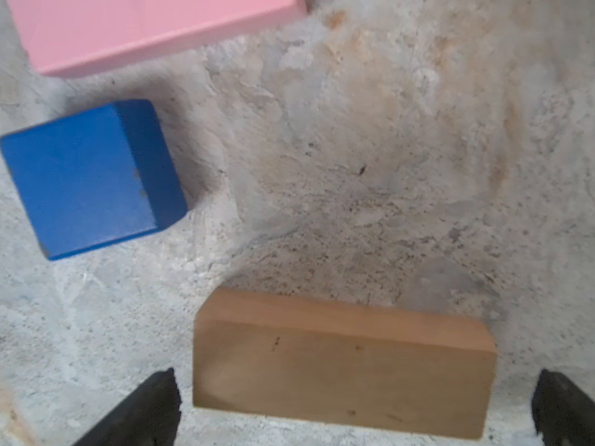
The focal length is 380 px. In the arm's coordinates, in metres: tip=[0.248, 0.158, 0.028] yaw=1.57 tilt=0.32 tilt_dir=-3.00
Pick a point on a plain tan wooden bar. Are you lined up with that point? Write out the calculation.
Plain tan wooden bar: pixel (291, 357)
Spot straight below the gripper: (350, 389)
Offset right in the image ≈ -0.015 m
Offset up in the image ≈ 0.008 m
Image right, in the arm's axes = (cos(yaw), sin(yaw)) = (cos(1.57), sin(1.57)) = (0.001, 1.000)
Image up, in the arm's axes = (-sin(yaw), cos(yaw)) = (-1.000, 0.001)
Move = offset right × image right + offset up × image up = -0.015 × (0.001, 1.000) + 0.008 × (-1.000, 0.001) = (-0.008, -0.015) m
Target = tip + move = (0.248, 0.158) + (-0.008, -0.015) = (0.240, 0.143) m
Distance to move = √((-0.008)² + (-0.015)²) = 0.017 m
Lined up (within 0.02 m)? 0.017 < 0.02, so yes
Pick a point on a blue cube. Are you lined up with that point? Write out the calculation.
Blue cube: pixel (91, 167)
Spot straight below the gripper: (350, 389)
Offset right in the image ≈ -0.059 m
Offset up in the image ≈ 0.053 m
Image right, in the arm's axes = (cos(yaw), sin(yaw)) = (cos(1.57), sin(1.57)) = (0.001, 1.000)
Image up, in the arm's axes = (-sin(yaw), cos(yaw)) = (-1.000, 0.001)
Move = offset right × image right + offset up × image up = -0.059 × (0.001, 1.000) + 0.053 × (-1.000, 0.001) = (-0.053, -0.059) m
Target = tip + move = (0.248, 0.158) + (-0.053, -0.059) = (0.195, 0.099) m
Distance to move = √((-0.053)² + (-0.059)²) = 0.079 m
Lined up (within 0.02 m)? 0.079 ≥ 0.02, so no
